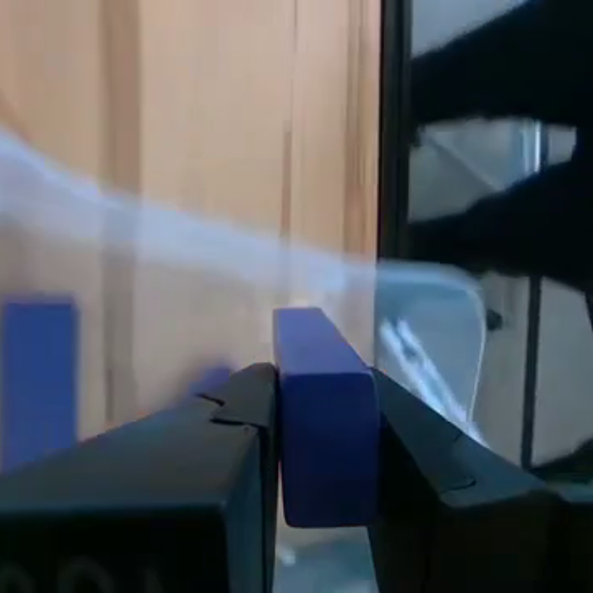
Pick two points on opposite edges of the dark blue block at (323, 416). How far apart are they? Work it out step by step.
Actual span: about 1.5 cm
Opposite edges: (280, 419), (379, 414)
Span in pixels = sqrt((379 - 280)^2 + (419 - 414)^2) = 99 px
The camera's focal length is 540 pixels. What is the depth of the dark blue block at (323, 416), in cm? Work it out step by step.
Distance from the camera = focal length * actual span / span in pixels = 540 * 1.5 / 99 = 8.2 cm
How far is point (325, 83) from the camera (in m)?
0.26
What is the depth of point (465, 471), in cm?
6.4
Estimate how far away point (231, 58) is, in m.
0.23
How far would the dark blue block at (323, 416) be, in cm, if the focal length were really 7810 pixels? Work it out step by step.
Distance from the camera = focal length * actual span / span in pixels = 7810 * 1.5 / 99 = 118.3 cm
